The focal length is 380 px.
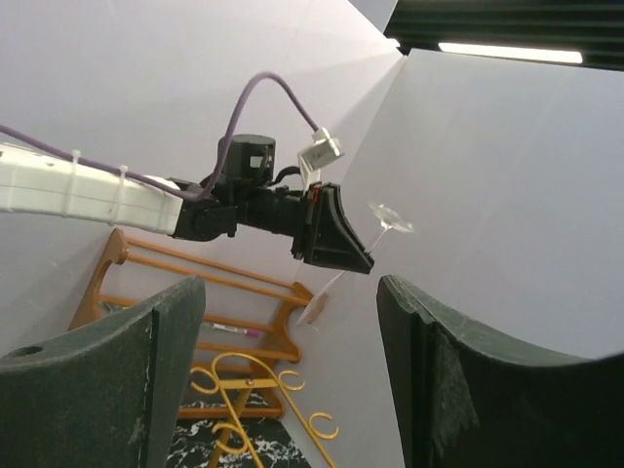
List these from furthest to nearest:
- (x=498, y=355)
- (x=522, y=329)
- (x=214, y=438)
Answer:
1. (x=214, y=438)
2. (x=522, y=329)
3. (x=498, y=355)

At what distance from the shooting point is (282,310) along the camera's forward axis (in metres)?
1.041

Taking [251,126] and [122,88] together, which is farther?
[251,126]

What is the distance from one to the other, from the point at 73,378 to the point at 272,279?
3.131 ft

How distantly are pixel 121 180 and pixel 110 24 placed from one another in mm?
395

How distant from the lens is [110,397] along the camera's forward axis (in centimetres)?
7.8

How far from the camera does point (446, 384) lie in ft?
0.271

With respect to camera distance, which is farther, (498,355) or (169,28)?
(169,28)

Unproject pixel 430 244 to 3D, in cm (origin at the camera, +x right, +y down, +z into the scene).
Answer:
(25.2, 1.4, 82.0)

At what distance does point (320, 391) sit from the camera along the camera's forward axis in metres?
0.912

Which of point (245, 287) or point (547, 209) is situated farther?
point (245, 287)

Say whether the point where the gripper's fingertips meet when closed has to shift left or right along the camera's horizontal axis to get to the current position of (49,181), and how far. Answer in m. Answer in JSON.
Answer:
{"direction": "left", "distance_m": 0.242}

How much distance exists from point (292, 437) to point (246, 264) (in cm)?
42.5

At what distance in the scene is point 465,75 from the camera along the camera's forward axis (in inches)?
33.86

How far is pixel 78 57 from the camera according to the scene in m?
0.622

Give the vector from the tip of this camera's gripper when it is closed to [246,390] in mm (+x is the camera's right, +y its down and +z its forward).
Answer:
(-65, 152, 273)

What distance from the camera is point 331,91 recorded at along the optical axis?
90.3cm

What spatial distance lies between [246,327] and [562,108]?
0.835m

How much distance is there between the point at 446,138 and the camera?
2.805 ft

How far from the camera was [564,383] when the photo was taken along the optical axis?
4.7cm

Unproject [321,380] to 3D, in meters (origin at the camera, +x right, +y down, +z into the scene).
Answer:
(0.021, 0.343, 0.918)

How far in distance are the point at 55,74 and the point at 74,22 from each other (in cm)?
8.7

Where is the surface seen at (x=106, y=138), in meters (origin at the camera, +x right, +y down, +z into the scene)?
(-0.371, -0.178, 0.686)

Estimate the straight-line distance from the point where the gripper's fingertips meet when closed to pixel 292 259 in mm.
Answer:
887

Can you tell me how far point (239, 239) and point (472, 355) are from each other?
2.852ft

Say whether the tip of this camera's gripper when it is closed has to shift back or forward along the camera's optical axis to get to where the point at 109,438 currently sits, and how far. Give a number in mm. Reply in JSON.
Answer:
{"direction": "back", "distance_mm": 72}

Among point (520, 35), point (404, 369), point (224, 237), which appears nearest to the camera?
point (404, 369)
